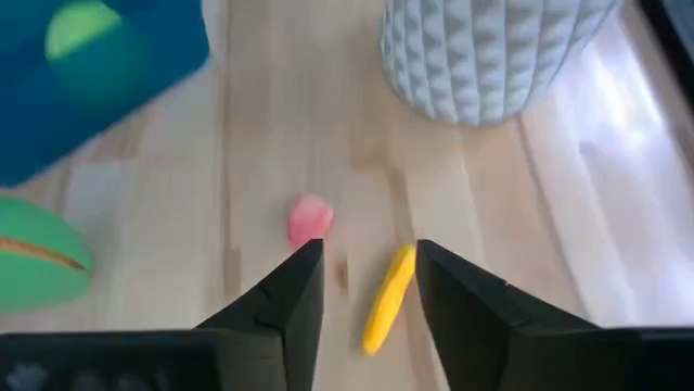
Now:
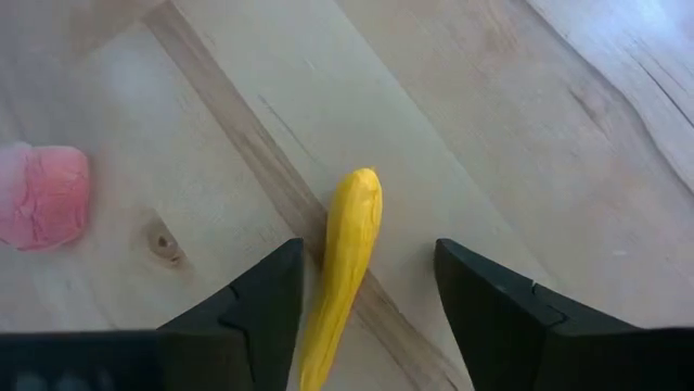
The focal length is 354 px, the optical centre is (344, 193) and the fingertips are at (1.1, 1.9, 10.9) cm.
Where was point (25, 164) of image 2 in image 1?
[319, 210]
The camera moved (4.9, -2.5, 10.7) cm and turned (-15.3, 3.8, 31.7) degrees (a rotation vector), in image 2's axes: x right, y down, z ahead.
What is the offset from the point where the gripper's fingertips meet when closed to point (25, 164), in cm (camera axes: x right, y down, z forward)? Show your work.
In image 1: (319, 210)
Lens distortion: small
Without the rotation = (319, 210) rotated by (15.3, -3.8, -31.7) degrees = (283, 136)
Shift in x = 283 - 25 = 258 px
Pixels from centre = 283 - 344 = -61 px
Depth = (focal length * move right - pixels from centre * move ahead) / shift = (354 * 4.9 - (-61) * 10.7) / 258 = (1734.6 - (-652.7)) / 258 = 2387.3 / 258 = 9.3 cm
Right of the camera = (x - centre x) * depth / focal length = (25 - 344) * 9.3 / 354 = -8.4 cm
Down from the camera = (y - centre y) * depth / focal length = (164 - 193) * 9.3 / 354 = -0.8 cm
From the fingertips = (right, down, depth) - fingertips = (-8.4, -0.8, 9.3) - (1.1, 1.9, 10.9) = (-9.5, -2.7, -1.6) cm
Is that point where the fingertips would close? no
